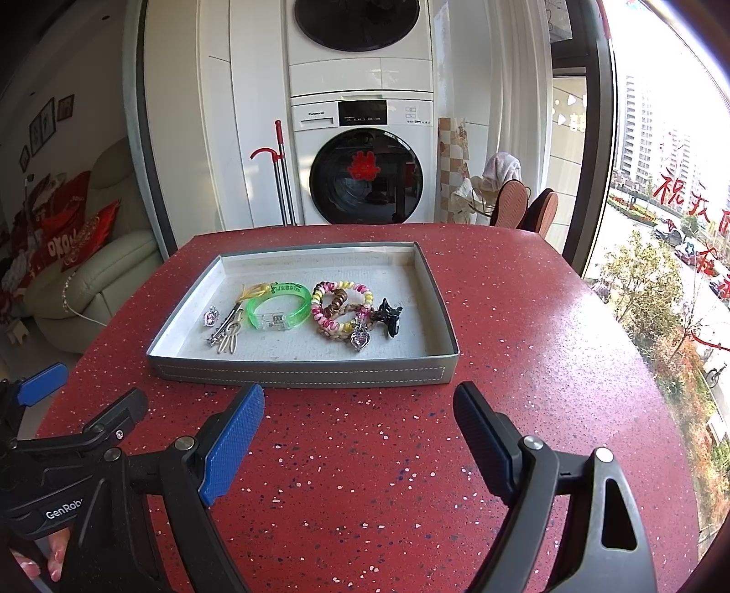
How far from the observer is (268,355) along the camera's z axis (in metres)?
0.26

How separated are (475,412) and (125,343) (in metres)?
0.41

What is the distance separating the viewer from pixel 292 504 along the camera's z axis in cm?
15.2

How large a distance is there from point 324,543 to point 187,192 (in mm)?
1137

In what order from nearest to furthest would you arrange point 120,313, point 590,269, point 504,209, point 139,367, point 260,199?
1. point 139,367
2. point 120,313
3. point 504,209
4. point 590,269
5. point 260,199

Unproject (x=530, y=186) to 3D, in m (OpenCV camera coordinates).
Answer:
(0.675, -0.488, 0.862)

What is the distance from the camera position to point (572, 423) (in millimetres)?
175

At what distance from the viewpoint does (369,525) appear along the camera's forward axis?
0.14 metres

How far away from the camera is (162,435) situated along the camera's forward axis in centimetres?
18.6

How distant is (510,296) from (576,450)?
212 mm

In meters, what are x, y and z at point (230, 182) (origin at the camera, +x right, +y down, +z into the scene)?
(-0.524, -0.534, 0.991)

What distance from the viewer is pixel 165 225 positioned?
0.94 m

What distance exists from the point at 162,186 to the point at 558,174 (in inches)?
69.83

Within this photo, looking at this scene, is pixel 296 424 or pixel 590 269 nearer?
pixel 296 424

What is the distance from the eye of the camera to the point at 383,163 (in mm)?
1059

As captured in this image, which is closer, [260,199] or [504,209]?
[504,209]

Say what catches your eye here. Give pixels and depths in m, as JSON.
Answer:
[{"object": "tray", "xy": [301, 371], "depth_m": 0.215}, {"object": "red tabletop", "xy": [525, 319], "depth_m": 0.285}]

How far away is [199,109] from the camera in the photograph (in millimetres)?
665
